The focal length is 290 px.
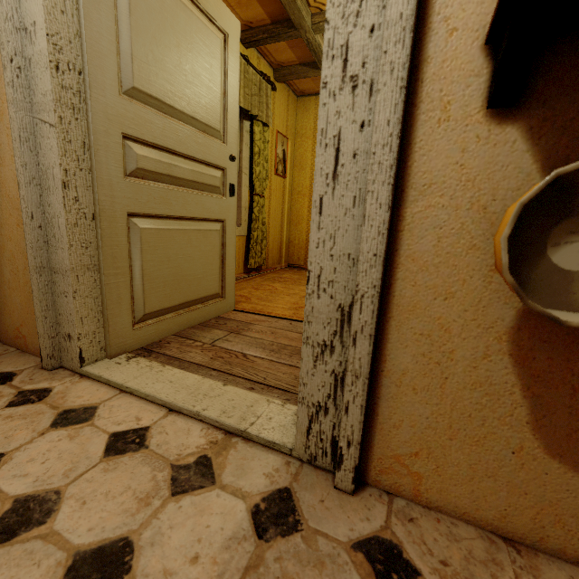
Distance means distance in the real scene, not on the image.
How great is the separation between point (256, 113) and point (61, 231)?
3021 mm

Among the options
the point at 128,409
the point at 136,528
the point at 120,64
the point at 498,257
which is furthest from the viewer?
the point at 120,64

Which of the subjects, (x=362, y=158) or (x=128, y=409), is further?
(x=128, y=409)

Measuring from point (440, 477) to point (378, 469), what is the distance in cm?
16

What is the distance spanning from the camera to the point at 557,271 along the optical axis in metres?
0.48

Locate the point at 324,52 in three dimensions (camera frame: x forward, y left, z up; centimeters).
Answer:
(71, -9, 58)

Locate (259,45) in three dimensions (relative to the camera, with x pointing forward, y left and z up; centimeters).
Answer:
(342, 36, 288)

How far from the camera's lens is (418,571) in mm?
656

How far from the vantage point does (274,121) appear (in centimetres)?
435

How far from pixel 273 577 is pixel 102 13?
203 centimetres

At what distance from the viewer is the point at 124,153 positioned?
142 cm

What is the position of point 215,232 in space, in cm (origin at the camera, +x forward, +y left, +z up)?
(210, 54, 42)

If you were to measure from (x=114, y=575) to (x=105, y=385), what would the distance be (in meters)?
0.84

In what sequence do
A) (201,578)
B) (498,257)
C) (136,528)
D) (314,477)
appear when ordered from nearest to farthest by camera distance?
1. (498,257)
2. (201,578)
3. (136,528)
4. (314,477)

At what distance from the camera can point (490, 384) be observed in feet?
2.29

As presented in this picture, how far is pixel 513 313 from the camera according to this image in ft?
2.15

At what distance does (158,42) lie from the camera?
1.48 m

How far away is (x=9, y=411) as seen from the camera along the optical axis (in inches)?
43.3

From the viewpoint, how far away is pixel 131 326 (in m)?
1.56

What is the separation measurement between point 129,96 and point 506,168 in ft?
5.29

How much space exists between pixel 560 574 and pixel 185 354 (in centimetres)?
159

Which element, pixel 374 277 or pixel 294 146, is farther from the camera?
pixel 294 146

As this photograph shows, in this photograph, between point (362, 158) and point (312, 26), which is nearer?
point (362, 158)
